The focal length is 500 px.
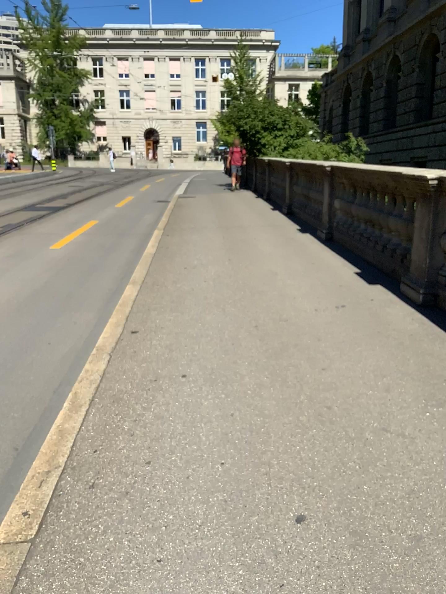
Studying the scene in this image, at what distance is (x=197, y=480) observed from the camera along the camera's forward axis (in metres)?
2.11

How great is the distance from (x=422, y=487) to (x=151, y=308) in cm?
279

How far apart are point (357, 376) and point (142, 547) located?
5.58 feet

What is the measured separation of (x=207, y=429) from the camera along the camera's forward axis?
8.16ft

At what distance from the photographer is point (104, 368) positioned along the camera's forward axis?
3.20 meters

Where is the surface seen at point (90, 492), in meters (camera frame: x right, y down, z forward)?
(-0.55, 0.81, 2.05)

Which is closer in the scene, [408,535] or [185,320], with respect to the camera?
[408,535]

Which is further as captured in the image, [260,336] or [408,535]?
[260,336]

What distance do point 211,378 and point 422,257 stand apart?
2.39 metres

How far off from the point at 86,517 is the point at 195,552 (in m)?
0.47

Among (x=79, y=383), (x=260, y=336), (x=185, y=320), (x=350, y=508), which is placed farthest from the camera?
(x=185, y=320)

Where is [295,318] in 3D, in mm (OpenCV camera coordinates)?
(575, 183, 4039)

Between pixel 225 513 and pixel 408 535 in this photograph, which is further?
pixel 225 513

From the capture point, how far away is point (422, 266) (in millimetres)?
4336

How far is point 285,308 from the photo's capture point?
14.0ft

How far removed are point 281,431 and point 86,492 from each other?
3.10 ft

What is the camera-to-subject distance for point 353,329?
3756 mm

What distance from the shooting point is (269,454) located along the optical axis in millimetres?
2268

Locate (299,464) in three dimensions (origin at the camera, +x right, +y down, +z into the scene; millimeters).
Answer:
(333, 742, 2191)

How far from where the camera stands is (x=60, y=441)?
2.42 meters

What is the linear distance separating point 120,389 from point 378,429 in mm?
1442

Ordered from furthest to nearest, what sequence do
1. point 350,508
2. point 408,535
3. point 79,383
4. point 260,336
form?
point 260,336, point 79,383, point 350,508, point 408,535

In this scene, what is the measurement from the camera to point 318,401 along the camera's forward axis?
2.72m
